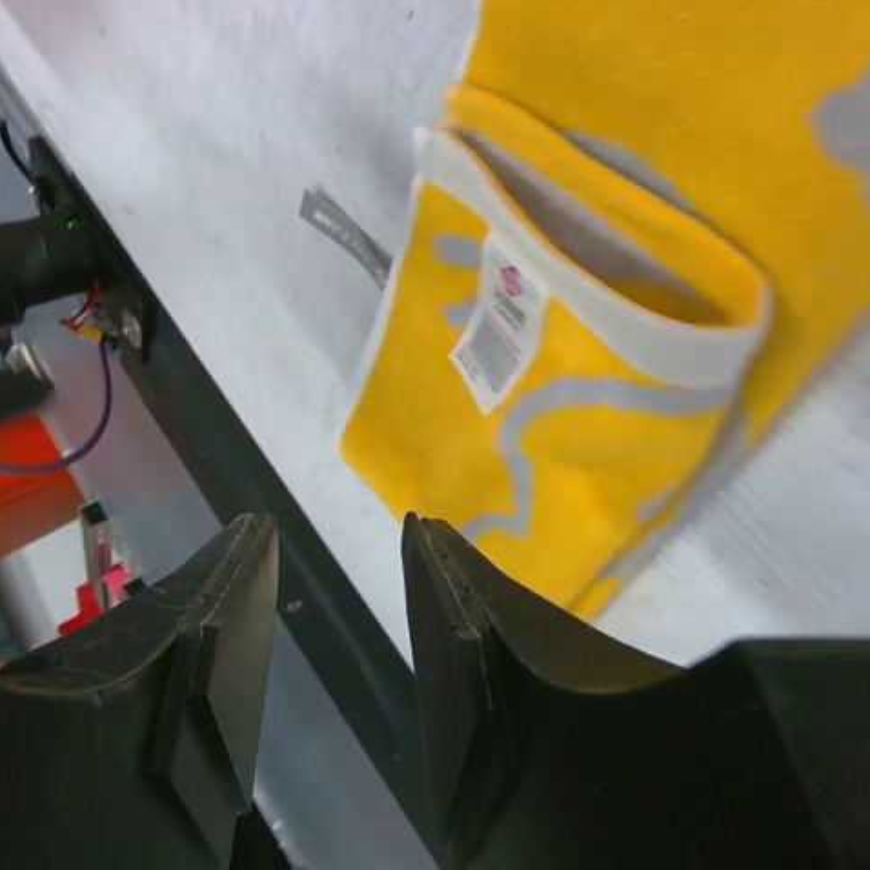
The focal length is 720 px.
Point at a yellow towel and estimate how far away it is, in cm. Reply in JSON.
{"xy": [583, 306], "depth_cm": 17.7}
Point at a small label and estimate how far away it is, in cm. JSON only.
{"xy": [494, 355], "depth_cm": 21.8}
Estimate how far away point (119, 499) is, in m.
0.834
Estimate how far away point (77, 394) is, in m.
0.810
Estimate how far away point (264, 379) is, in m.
0.396
